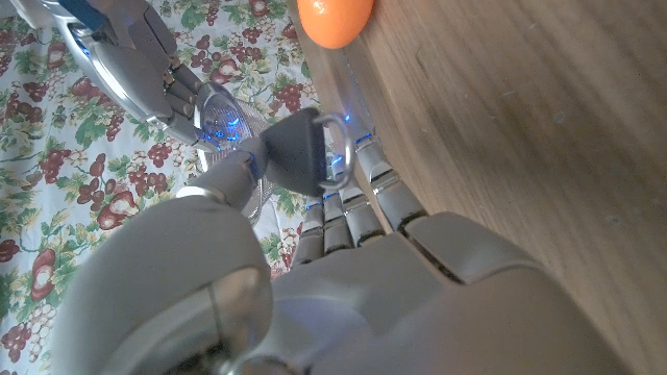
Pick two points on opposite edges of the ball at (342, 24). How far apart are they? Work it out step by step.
True size ~ 6.1 cm
Opposite edges: (302, 24), (366, 24)
Apparent size = 366 - 302 = 64 px
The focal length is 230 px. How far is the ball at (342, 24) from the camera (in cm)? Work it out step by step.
Depth = focal length * true size / apparent size = 230 * 6.1 / 64 = 21.9 cm
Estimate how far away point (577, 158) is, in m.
0.103
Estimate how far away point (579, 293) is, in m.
0.118
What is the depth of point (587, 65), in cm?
9.1
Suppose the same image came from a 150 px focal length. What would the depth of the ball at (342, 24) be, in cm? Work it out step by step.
Depth = focal length * true size / apparent size = 150 * 6.1 / 64 = 14.3 cm
